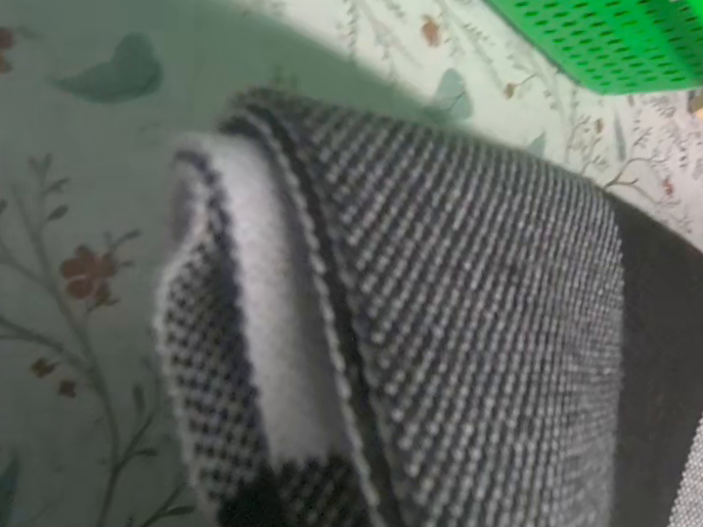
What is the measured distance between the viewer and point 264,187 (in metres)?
0.085

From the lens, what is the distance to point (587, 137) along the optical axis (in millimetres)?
347

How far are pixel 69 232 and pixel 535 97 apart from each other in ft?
0.719

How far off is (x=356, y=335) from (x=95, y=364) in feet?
0.365

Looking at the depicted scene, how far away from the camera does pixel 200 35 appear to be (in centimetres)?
20.4

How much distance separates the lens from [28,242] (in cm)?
16.8

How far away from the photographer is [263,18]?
21.9 centimetres

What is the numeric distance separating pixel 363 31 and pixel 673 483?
0.564 feet

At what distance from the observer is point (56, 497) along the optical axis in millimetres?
162

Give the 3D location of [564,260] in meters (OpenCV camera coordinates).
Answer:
(0.034, 0.000, 0.104)

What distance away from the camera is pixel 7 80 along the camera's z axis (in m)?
0.170

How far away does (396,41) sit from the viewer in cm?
25.7

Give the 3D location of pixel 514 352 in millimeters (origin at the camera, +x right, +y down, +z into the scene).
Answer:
(21, 11, 86)

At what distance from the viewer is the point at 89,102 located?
18.1 cm

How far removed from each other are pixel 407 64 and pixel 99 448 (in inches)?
6.35

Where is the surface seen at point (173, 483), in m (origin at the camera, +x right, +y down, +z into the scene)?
(-0.042, 0.051, 0.178)
